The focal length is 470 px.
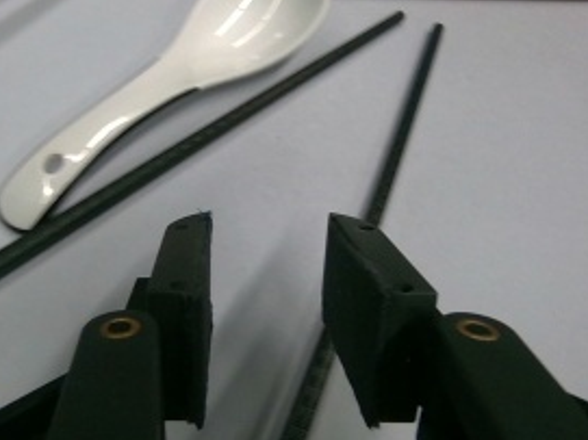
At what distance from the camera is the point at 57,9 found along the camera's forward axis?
0.169 meters

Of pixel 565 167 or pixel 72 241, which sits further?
pixel 565 167

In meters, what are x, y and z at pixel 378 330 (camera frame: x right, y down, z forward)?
(0.013, 0.017, 0.075)

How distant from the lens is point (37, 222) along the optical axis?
12.1cm

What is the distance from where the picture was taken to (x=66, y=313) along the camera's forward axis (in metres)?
0.117

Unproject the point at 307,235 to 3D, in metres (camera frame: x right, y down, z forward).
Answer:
(0.003, 0.005, 0.142)

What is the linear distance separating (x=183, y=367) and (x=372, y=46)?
154 millimetres

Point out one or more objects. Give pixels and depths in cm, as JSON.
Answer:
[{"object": "white spoon", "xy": [174, 76], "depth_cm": 14.6}]

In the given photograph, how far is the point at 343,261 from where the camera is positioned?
3.53 inches

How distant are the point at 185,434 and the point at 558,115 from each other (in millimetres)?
170

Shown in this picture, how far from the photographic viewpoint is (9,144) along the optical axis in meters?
0.137

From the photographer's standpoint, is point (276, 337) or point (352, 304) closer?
point (352, 304)

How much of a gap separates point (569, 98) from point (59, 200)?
0.186 meters

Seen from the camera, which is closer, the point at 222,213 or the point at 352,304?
the point at 352,304

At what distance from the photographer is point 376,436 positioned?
118 millimetres

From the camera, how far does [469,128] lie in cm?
17.6

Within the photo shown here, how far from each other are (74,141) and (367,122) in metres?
0.097

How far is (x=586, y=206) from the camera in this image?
6.59 inches
